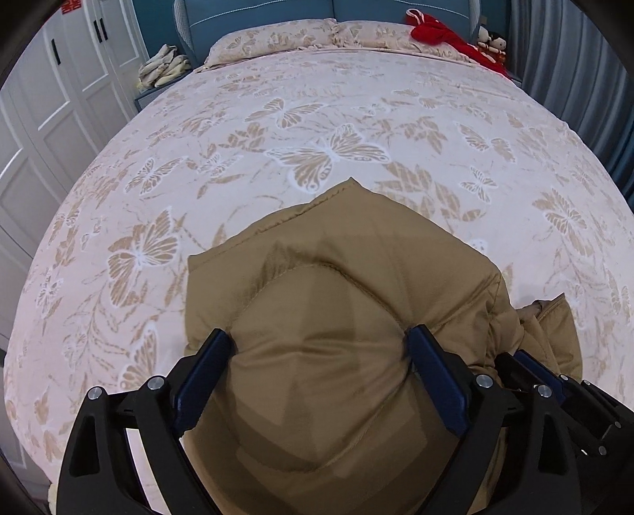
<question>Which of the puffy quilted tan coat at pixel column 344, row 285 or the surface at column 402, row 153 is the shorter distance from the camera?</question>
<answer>puffy quilted tan coat at pixel column 344, row 285</answer>
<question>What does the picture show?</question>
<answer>Dark gripper fingers with blue pads hold a puffy tan item over a bed with a pale butterfly-patterned cover, with white cabinet doors on the left and a blue-grey curtain on the right.</answer>
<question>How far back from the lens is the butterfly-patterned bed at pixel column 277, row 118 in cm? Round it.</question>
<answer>39</answer>
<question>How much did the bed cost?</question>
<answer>Can't tell from the photo.</answer>
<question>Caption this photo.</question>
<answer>A gripper handles a puffy tan item above a neatly made bed.</answer>
